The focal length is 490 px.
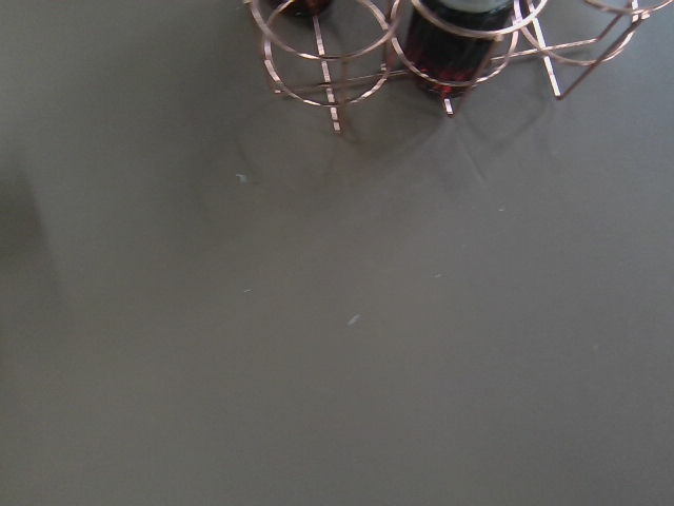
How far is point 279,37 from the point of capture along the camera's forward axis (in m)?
0.377

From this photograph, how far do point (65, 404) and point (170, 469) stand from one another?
0.081 metres

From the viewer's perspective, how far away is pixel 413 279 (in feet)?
1.160

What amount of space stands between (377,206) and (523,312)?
5.18 inches

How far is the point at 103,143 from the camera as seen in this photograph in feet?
1.152

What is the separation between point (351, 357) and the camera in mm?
340

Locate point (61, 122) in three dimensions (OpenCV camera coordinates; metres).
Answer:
(-0.198, -0.096, 0.351)

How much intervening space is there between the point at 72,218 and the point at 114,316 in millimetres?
75

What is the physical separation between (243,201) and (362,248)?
9.2 cm

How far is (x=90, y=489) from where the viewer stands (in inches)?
12.32

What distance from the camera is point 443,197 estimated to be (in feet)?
1.201

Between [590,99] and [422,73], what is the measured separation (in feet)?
0.473

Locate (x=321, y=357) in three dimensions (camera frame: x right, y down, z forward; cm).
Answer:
(-1.1, 7.0, 33.8)

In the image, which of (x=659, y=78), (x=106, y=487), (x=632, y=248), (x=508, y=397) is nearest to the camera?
(x=106, y=487)

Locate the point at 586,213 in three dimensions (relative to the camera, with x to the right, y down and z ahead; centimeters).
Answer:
(18.9, -3.2, 37.3)

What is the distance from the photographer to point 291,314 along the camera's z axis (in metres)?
0.342

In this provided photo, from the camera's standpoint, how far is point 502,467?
336 mm

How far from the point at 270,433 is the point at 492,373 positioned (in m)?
0.160

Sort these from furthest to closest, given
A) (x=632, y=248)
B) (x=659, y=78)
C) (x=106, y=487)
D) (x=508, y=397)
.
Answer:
1. (x=659, y=78)
2. (x=632, y=248)
3. (x=508, y=397)
4. (x=106, y=487)

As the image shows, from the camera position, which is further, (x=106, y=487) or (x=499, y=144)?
(x=499, y=144)

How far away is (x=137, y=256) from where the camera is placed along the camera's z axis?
340 mm

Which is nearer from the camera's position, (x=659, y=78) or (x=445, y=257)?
(x=445, y=257)

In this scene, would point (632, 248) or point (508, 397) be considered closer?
point (508, 397)
